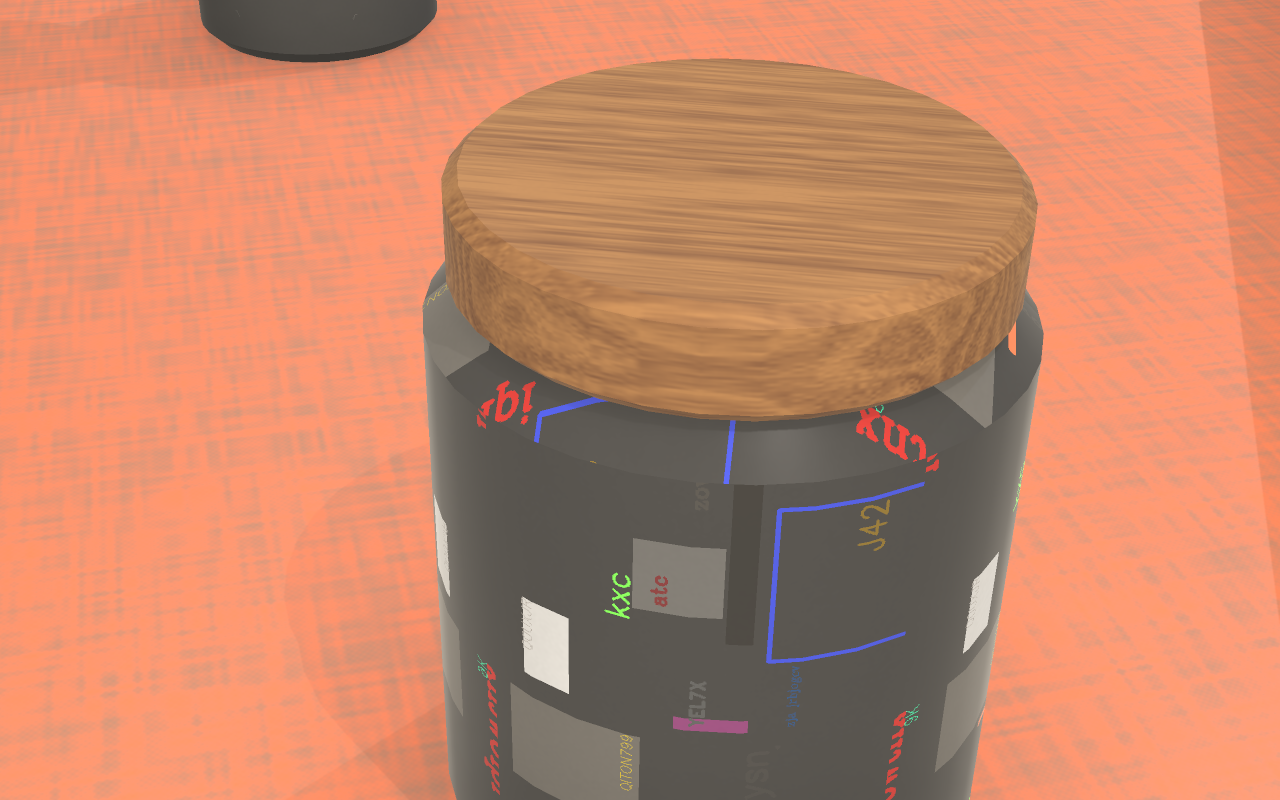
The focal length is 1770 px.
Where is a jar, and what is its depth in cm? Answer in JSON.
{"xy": [726, 435], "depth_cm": 19.6}
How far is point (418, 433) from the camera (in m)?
0.349
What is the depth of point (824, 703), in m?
0.215
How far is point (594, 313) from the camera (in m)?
0.192
